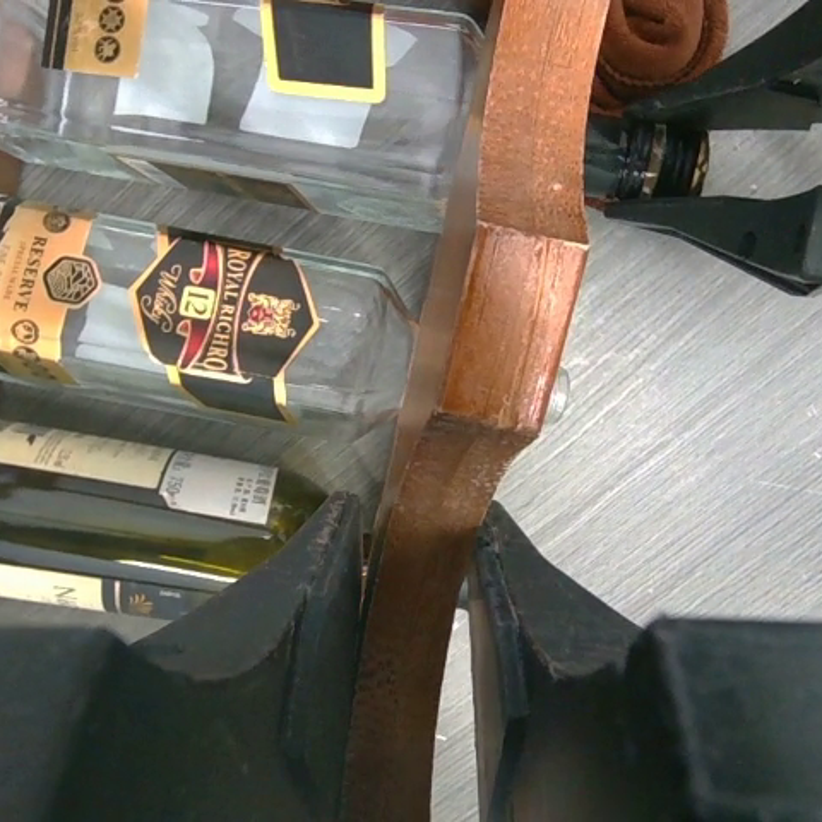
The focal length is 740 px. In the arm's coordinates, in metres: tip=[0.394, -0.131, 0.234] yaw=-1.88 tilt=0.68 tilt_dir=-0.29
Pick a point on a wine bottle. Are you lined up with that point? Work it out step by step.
Wine bottle: pixel (166, 317)
Where the gripper would land if it went straight down: (408, 504)
Error right in the image: about -0.093 m
Error up in the image: about 0.029 m
Image right, in the arm's axes = (cos(yaw), sin(yaw)) = (cos(-1.88), sin(-1.88)) = (-0.304, -0.953)
Image up, in the arm's axes = (-sin(yaw), cos(yaw)) = (0.953, -0.304)
Move = error right * image right + error up * image up = -0.093 * (-0.304, -0.953) + 0.029 * (0.953, -0.304) = (0.056, 0.080) m
New position = tip + move = (0.394, -0.131) + (0.056, 0.080) = (0.450, -0.051) m
Distance to move = sqrt(0.056^2 + 0.080^2) = 0.098 m
Lined up (within 0.02 m)? 0.098 >= 0.02, so no
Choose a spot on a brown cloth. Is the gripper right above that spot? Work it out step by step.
Brown cloth: pixel (665, 35)
Where the gripper would land if it went straight down: (408, 504)
Error right in the image: about 0.097 m
Error up in the image: about 0.137 m
Image right, in the arm's axes = (cos(yaw), sin(yaw)) = (cos(-1.88), sin(-1.88)) = (-0.304, -0.953)
Image up, in the arm's axes = (-sin(yaw), cos(yaw)) = (0.953, -0.304)
Move = error right * image right + error up * image up = 0.097 * (-0.304, -0.953) + 0.137 * (0.953, -0.304) = (0.101, -0.134) m
New position = tip + move = (0.394, -0.131) + (0.101, -0.134) = (0.495, -0.265) m
Distance to move = sqrt(0.101^2 + (-0.134)^2) = 0.168 m
Lined up (within 0.02 m)? 0.168 >= 0.02, so no
